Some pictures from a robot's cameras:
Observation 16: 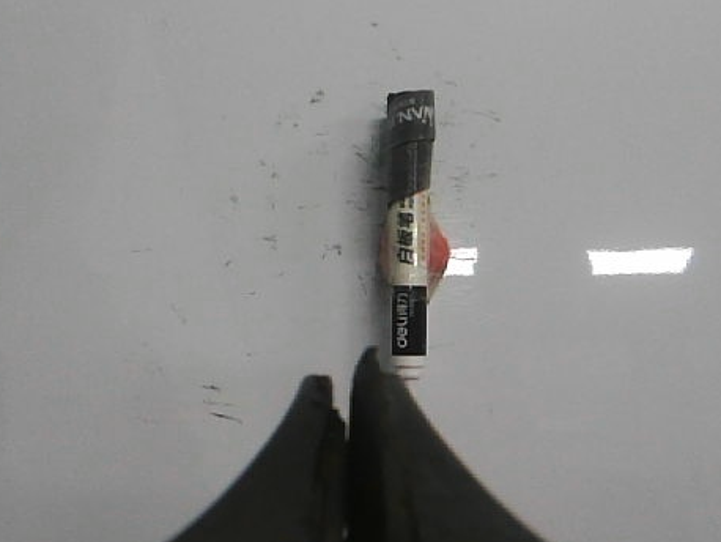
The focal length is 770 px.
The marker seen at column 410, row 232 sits 309 mm from the camera.
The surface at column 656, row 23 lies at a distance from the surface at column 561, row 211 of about 94 mm.
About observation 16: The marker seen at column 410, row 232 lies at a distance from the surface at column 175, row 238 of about 104 mm.
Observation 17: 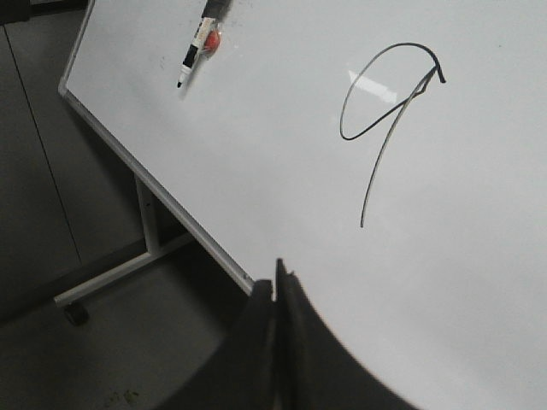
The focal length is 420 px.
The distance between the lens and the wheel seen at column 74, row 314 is 1180 mm.
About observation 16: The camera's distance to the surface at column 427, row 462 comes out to 89 mm.
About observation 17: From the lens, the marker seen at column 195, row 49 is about 541 mm away.
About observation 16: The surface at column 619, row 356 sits 330 mm from the camera.
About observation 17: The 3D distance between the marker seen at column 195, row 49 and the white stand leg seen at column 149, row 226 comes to 778 mm.
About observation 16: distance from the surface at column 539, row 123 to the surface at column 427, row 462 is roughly 273 mm
